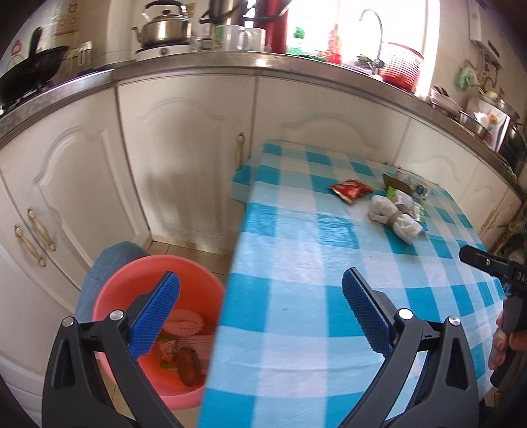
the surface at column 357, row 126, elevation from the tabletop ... 3.2 inches.
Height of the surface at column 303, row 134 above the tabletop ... 1.0 inches.
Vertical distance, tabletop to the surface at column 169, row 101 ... 3.3 inches.
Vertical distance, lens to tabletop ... 6.8 inches.
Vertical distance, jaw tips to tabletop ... 2.4 inches.
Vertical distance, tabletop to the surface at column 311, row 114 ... 3.3 inches.
